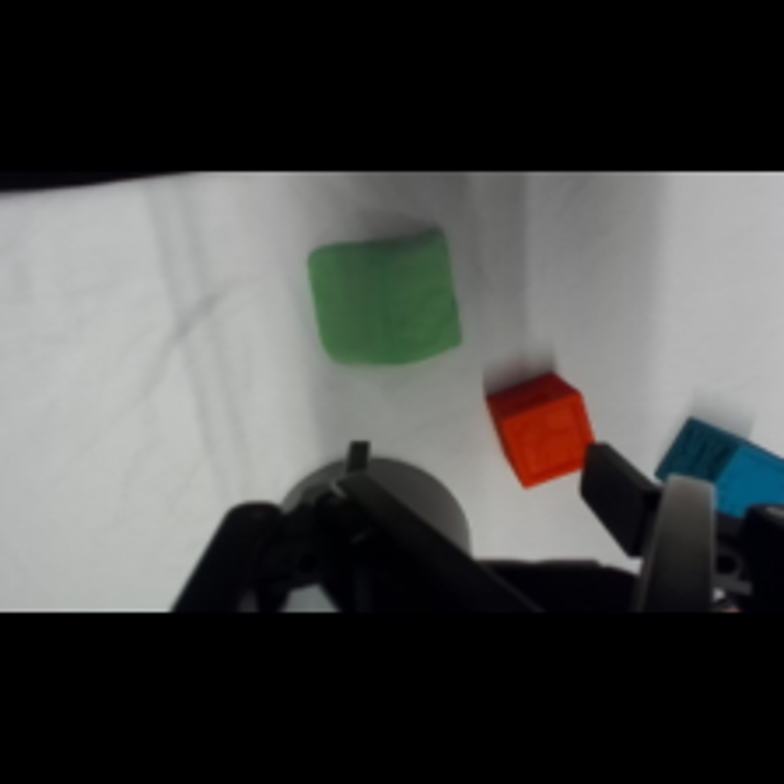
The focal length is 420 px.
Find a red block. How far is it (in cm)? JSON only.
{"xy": [540, 425], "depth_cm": 28.5}
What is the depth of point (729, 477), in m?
0.30
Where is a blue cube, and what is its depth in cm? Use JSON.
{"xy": [722, 463], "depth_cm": 29.7}
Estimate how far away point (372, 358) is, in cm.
29.1
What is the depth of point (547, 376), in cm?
32.4
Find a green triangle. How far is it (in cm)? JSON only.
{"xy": [386, 299], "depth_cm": 28.1}
